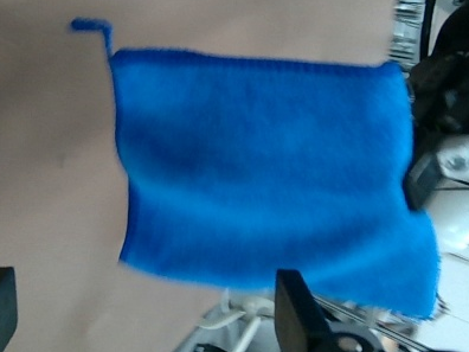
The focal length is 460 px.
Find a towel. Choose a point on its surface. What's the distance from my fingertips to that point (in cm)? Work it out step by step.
Where the fingertips would meet: pixel (145, 298), depth ≈ 16.4 cm
Towel: pixel (264, 172), depth ≈ 21.2 cm
Ahead = object depth - fingertip depth = 21.2 - 16.4 = 4.8 cm
Right of the fingertips ≈ 5.2 cm
Down from the fingertips ≈ -4.0 cm
Total distance = √(ahead² + right² + down²) = √(4.8² + 5.2² + (-4.0)²) = 8.1 cm
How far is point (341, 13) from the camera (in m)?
1.14
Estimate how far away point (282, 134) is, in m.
0.21
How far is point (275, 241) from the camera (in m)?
0.22
